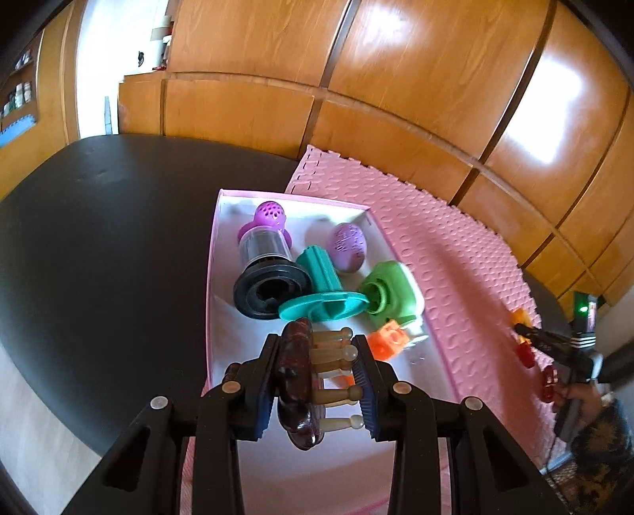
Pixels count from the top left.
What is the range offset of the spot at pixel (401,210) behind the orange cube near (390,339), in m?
0.252 meters
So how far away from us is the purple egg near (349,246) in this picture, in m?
0.242 meters
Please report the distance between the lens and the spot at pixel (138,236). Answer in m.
0.246 meters
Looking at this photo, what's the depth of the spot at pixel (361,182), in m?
0.419 meters
